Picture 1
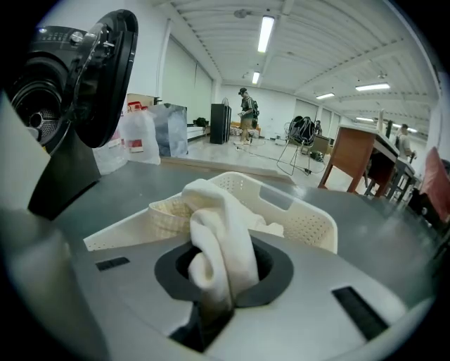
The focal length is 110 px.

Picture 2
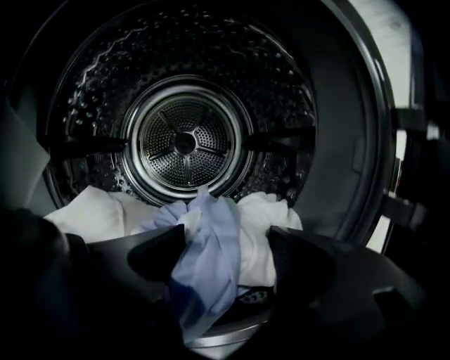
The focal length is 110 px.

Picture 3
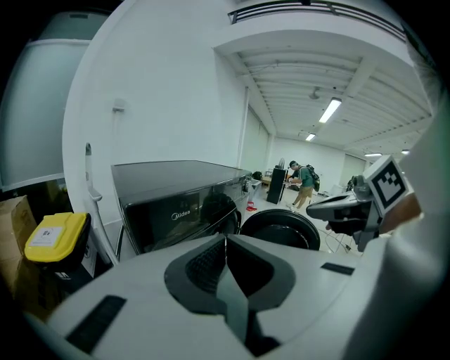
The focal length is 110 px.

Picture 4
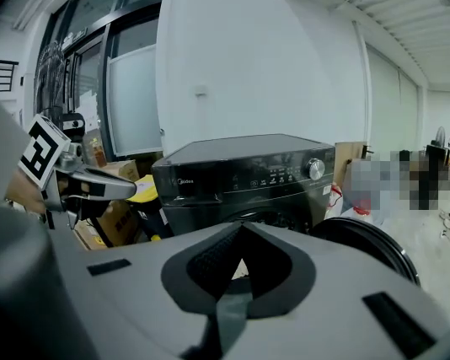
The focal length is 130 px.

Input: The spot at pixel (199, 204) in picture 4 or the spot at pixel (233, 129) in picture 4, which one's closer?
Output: Should be the spot at pixel (199, 204) in picture 4.
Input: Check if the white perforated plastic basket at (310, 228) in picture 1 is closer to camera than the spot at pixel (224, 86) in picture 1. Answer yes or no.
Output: yes
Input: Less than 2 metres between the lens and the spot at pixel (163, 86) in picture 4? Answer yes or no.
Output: yes
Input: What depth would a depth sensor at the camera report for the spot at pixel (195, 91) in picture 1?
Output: It's about 2.95 metres away.
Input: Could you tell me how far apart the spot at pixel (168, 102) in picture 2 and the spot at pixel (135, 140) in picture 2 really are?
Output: Approximately 0.22 metres.
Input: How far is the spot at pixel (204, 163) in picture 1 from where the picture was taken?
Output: 1.10 metres, roughly.
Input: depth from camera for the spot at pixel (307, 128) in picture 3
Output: Somewhere near 3.55 metres.
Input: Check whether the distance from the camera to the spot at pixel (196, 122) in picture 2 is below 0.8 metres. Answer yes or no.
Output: yes
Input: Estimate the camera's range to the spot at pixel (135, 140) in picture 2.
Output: Roughly 0.37 metres from the viewpoint.
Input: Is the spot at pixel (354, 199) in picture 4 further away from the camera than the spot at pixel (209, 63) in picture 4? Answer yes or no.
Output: yes
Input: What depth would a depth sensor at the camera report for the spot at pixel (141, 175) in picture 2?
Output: Roughly 0.40 metres from the viewpoint.
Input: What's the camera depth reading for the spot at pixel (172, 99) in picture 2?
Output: Its depth is about 0.37 metres.
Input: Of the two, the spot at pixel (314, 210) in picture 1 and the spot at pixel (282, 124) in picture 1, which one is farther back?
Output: Farther: the spot at pixel (282, 124) in picture 1
